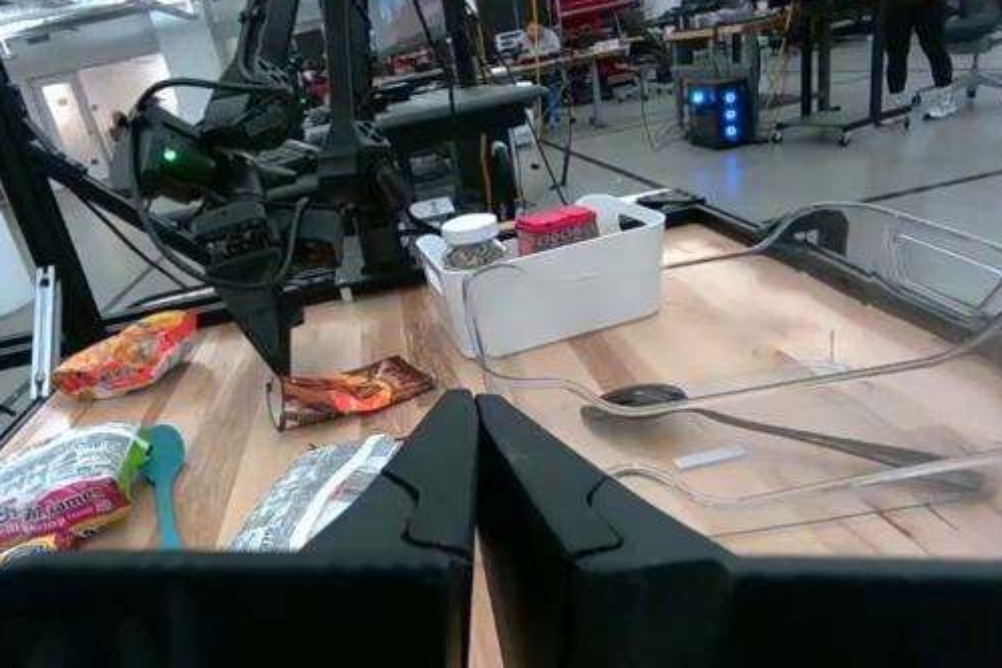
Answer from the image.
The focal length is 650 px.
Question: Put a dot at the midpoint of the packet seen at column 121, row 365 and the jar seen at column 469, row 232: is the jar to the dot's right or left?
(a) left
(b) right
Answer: b

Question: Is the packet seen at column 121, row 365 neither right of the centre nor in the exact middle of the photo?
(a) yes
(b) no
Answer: a

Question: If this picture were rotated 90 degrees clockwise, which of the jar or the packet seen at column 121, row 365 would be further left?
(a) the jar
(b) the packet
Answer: b

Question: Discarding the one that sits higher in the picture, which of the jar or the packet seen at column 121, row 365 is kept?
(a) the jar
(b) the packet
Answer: b

